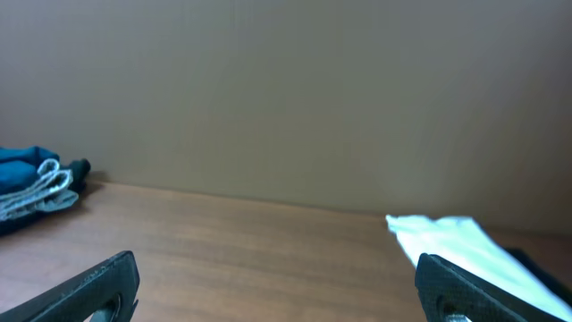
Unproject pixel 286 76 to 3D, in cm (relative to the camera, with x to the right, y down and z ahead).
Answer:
(0.7, -16.7, 57.8)

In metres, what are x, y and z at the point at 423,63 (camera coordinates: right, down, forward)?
(0.253, -0.176, 0.521)

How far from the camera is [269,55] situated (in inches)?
22.41

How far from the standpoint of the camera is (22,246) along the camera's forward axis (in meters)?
0.49

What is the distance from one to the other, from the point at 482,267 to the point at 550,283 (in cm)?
9.9

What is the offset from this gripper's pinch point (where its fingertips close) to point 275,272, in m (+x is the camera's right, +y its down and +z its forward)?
(-0.011, 0.141, 0.359)

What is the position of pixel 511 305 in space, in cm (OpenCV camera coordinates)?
(4.9, 3.1, 6.1)

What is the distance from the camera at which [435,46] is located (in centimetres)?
50.7

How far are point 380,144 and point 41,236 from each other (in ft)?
2.17

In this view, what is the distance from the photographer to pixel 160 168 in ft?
2.31

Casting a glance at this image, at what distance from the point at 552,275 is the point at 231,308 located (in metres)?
0.52

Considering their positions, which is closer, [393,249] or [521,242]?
[393,249]

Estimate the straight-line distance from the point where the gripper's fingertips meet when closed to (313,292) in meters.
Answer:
0.36

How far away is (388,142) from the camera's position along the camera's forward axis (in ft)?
1.93

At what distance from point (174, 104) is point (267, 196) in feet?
0.96

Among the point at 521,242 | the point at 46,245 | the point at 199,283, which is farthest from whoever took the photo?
the point at 521,242

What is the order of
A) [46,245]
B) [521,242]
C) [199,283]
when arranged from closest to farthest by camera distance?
[199,283], [46,245], [521,242]

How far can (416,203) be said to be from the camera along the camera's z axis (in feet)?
2.04

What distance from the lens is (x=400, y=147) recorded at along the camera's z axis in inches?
23.12

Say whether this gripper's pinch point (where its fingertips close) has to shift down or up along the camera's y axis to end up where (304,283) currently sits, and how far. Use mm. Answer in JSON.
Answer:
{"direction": "down", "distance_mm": 150}

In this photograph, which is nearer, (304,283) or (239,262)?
(304,283)

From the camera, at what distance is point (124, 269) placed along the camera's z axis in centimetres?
8.6

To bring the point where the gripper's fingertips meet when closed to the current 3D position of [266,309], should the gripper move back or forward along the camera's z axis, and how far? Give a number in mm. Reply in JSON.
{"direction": "forward", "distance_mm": 291}

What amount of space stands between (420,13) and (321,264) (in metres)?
0.46

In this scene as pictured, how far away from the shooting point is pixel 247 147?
64.6cm

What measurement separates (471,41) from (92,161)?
2.855 feet

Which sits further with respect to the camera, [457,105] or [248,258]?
[457,105]
